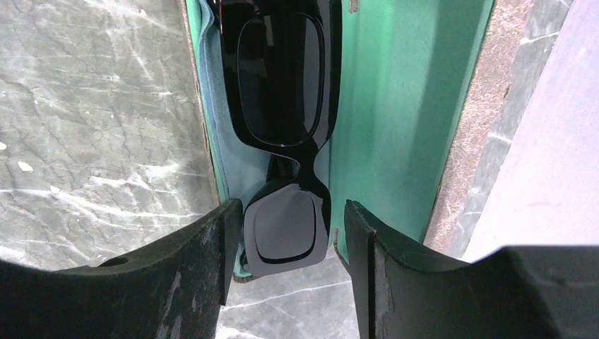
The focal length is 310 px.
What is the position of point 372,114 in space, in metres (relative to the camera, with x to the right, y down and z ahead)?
(0.029, -0.023, 0.130)

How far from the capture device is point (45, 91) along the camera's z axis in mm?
108

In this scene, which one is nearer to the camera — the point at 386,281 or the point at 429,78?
the point at 386,281

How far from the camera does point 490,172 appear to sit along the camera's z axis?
28.8cm

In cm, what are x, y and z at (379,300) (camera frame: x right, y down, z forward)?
(2.0, 3.5, 8.0)

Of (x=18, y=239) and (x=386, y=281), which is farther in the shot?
(x=18, y=239)

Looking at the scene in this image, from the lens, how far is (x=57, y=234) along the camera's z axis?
0.437ft

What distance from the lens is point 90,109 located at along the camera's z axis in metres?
0.117

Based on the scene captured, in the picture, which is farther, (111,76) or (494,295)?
(111,76)

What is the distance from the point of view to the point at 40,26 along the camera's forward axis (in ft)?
0.329

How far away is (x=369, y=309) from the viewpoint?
0.306ft

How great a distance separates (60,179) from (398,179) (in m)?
0.137

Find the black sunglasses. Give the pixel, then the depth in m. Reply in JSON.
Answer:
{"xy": [279, 78], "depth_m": 0.115}

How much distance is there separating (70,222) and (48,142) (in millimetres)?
38

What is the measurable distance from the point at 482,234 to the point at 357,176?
0.259 meters

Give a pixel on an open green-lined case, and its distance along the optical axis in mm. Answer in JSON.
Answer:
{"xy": [396, 106], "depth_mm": 117}

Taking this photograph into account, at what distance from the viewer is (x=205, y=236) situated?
0.316 feet

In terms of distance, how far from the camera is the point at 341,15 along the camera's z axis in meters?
0.111

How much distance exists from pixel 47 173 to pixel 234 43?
0.091 meters
